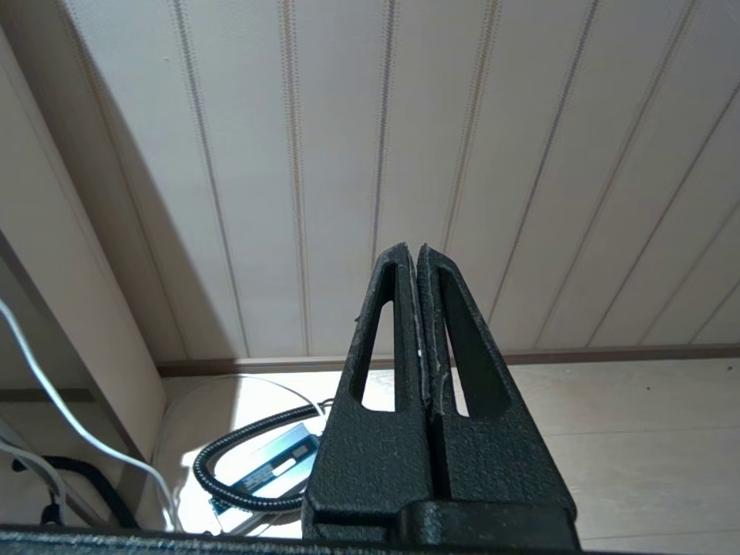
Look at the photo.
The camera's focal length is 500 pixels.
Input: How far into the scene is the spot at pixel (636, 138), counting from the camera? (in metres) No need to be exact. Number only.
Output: 0.65
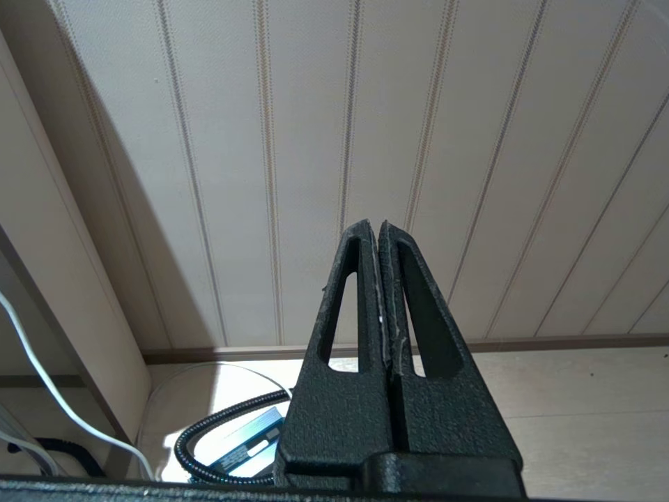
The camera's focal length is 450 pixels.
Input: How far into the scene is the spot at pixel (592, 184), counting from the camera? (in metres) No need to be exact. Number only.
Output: 0.70
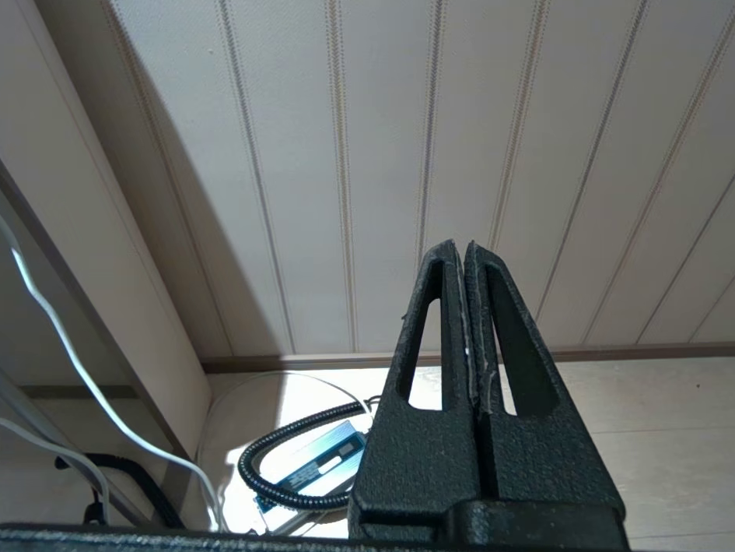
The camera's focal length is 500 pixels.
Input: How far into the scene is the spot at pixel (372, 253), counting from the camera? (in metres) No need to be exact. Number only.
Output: 0.83
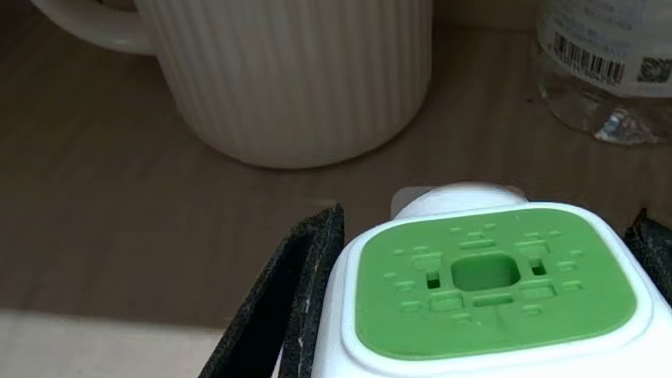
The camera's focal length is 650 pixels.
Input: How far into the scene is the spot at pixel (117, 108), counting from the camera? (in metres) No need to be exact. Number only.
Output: 0.24
